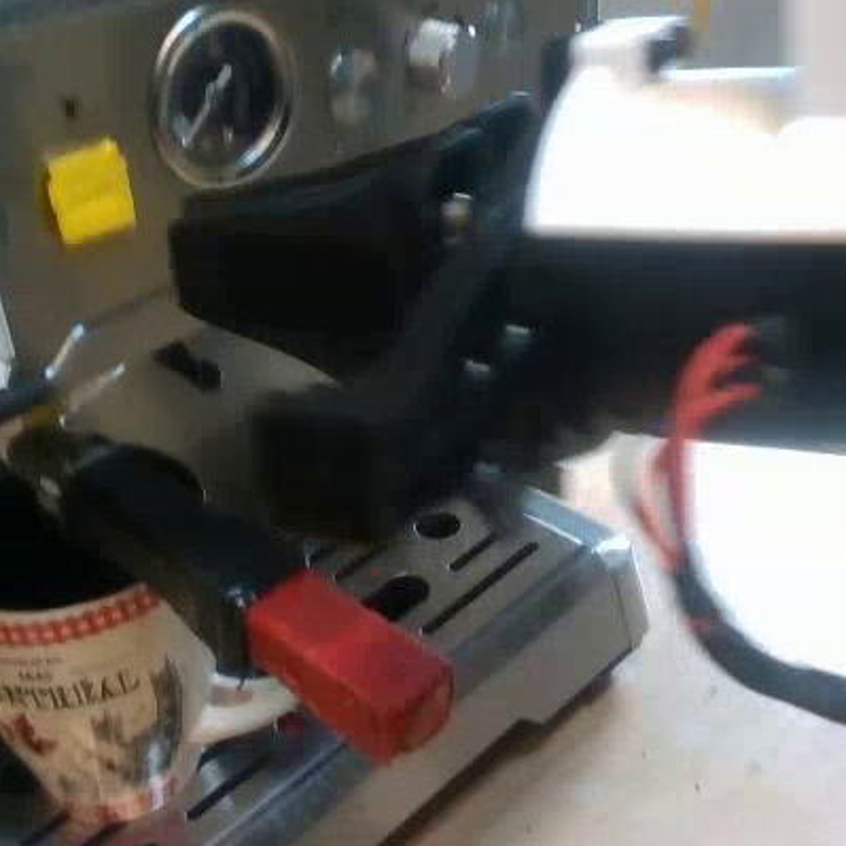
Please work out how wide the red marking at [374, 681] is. Approximately 2.4 centimeters.
